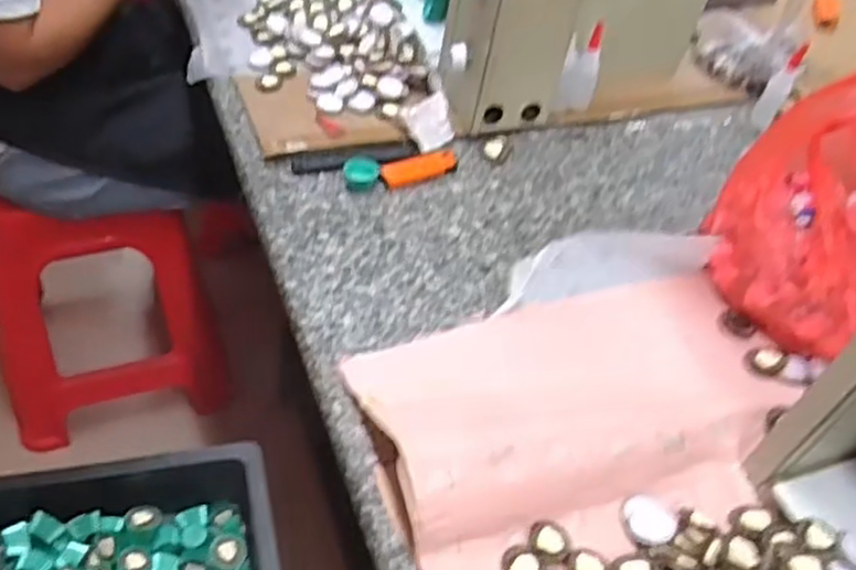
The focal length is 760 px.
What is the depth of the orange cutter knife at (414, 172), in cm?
72.9
